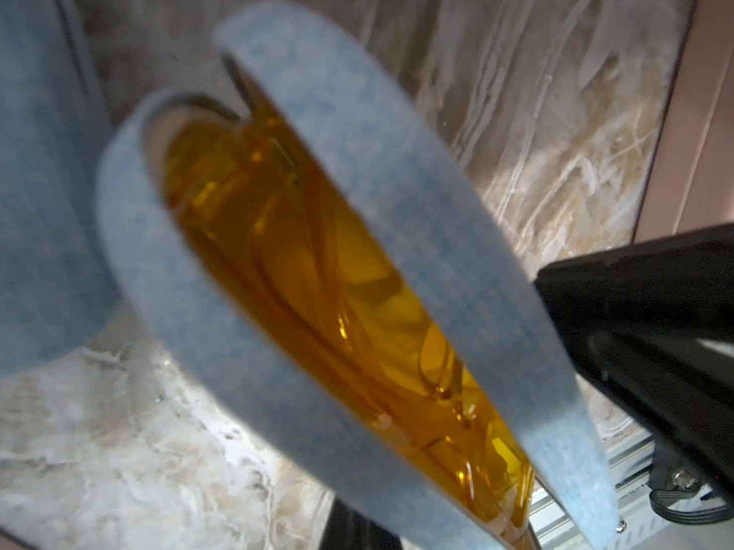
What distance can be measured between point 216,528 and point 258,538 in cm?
1.9

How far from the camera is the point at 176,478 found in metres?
0.11

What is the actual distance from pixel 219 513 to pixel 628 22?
20.1cm

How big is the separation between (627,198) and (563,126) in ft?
0.14

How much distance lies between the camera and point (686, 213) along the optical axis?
4.55 inches

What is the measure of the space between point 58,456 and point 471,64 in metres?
0.15

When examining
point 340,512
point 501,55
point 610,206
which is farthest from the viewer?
point 610,206

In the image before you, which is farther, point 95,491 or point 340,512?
point 95,491

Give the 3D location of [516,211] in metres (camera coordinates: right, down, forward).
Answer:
(0.050, -0.019, 0.114)

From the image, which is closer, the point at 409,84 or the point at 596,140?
the point at 409,84

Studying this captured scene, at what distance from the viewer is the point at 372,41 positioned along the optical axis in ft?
0.28

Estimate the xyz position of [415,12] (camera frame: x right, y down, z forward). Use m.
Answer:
(0.012, -0.059, 0.085)

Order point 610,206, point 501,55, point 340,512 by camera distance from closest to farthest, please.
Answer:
point 340,512 < point 501,55 < point 610,206

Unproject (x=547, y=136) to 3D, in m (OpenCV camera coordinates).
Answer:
(0.056, -0.040, 0.108)

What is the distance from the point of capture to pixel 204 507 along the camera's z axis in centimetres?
11.7

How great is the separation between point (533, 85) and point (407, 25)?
0.04m

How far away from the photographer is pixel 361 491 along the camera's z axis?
0.05 meters

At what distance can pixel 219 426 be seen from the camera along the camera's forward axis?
108mm

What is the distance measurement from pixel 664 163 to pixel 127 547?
0.737 feet

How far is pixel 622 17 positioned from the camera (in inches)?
4.02

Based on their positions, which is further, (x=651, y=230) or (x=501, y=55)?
(x=651, y=230)

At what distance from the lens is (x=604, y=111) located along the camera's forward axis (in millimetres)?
112

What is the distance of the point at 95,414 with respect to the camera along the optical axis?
0.308ft
